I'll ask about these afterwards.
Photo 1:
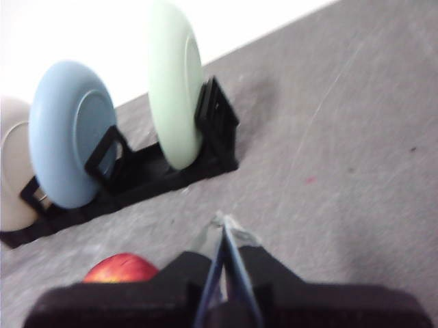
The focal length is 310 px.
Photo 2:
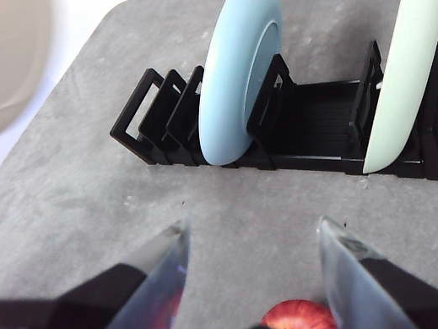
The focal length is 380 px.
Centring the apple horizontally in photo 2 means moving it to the left.
